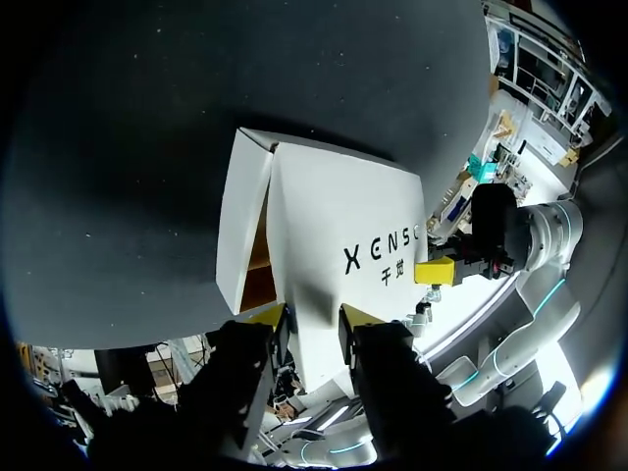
Question: please estimate depth for point (x=203, y=298)
A. 30.3 cm
B. 18.1 cm
Answer: B. 18.1 cm

Question: please estimate depth for the lid located at (x=335, y=245)
A. 10.9 cm
B. 5.0 cm
Answer: A. 10.9 cm

Question: please estimate depth for point (x=451, y=89)
A. 9.8 cm
B. 40.2 cm
C. 19.9 cm
D. 81.4 cm
Answer: C. 19.9 cm

Question: please estimate depth for point (x=157, y=277)
A. 23.2 cm
B. 12.7 cm
Answer: B. 12.7 cm

